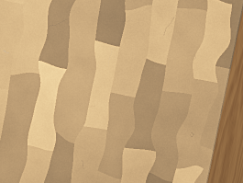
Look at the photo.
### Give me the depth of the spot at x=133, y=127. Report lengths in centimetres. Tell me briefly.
The spot at x=133, y=127 sits about 22.2 cm away.

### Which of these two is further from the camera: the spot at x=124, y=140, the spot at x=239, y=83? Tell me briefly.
The farther one is the spot at x=239, y=83.

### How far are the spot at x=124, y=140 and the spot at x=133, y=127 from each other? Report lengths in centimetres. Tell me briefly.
Roughly 1.1 cm.

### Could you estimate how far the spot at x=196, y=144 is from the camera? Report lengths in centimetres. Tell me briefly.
I'd say 23.3 cm.

